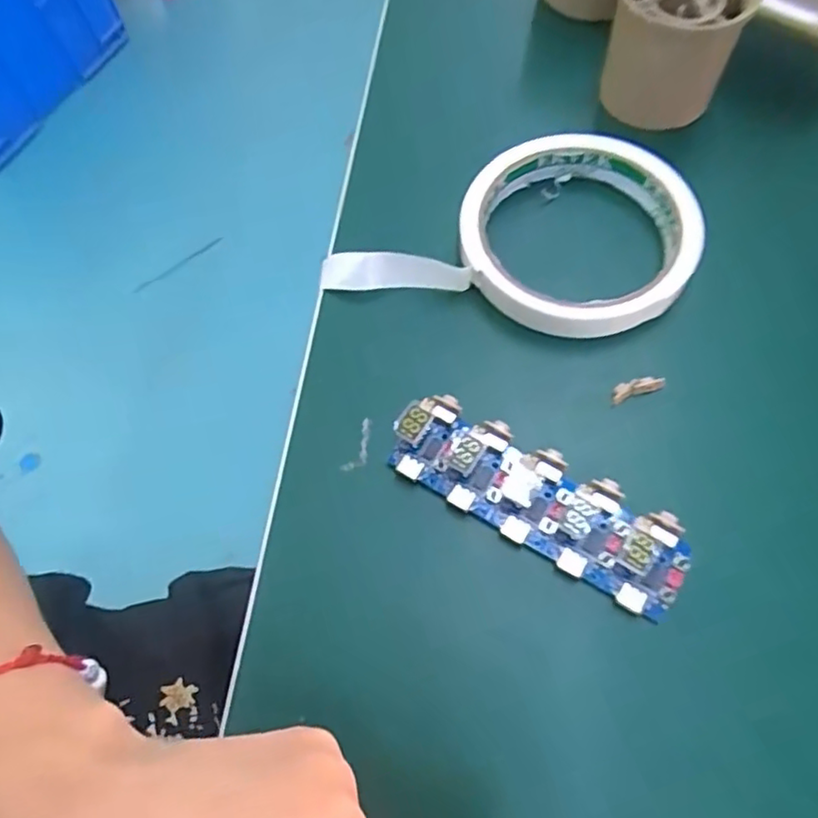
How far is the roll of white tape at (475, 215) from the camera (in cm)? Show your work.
Opposite edges: (331, 254), (655, 318)
Actual size ≈ 13.8 cm
Size in the image = √((655 - 331)² + (318 - 254)²) = 330 px
Focal length ≈ 630 px
Depth = focal length × actual size / size in the image = 630 × 13.8 / 330 = 26.3 cm
